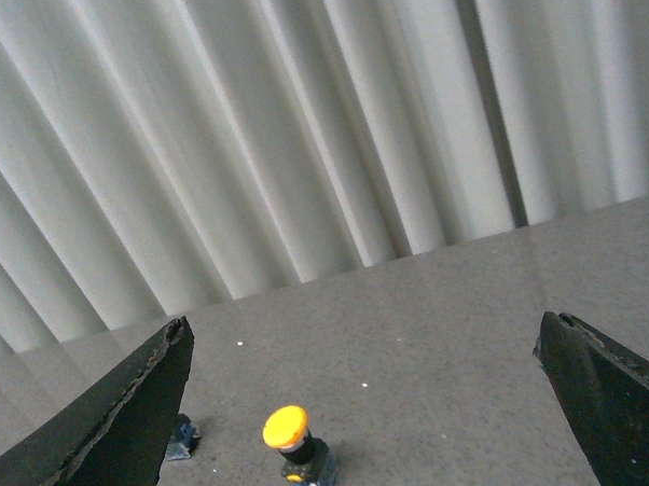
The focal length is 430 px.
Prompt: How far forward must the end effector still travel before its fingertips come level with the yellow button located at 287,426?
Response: 13.1 cm.

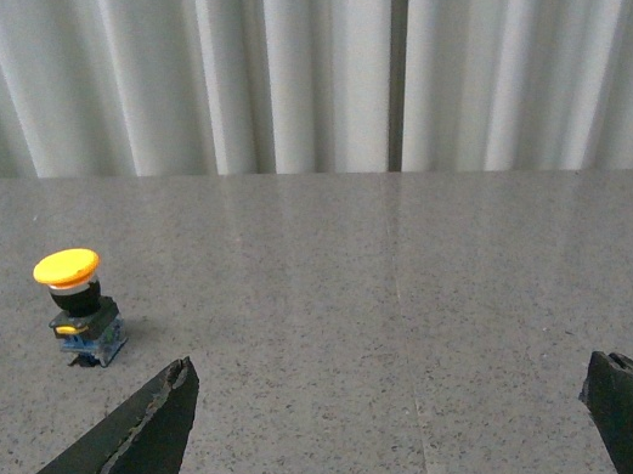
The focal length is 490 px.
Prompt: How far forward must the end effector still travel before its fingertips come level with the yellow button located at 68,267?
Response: 18.2 cm.

